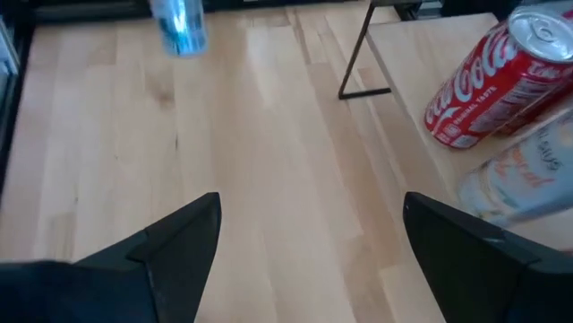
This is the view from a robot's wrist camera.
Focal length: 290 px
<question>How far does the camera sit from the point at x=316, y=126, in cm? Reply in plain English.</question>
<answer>The depth is 47.9 cm.</answer>
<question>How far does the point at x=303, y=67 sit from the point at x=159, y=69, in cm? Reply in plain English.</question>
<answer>Close to 25.4 cm.</answer>
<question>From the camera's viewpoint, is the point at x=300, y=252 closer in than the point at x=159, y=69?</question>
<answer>Yep.</answer>
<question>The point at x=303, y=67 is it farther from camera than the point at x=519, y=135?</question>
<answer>Yep.</answer>
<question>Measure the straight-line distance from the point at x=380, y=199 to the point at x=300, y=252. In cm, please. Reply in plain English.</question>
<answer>Looks like 14.3 cm.</answer>
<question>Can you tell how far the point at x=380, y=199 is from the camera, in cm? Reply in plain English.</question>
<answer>Roughly 43.1 cm from the viewpoint.</answer>
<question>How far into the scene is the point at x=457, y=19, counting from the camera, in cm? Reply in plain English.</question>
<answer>About 40.1 cm.</answer>
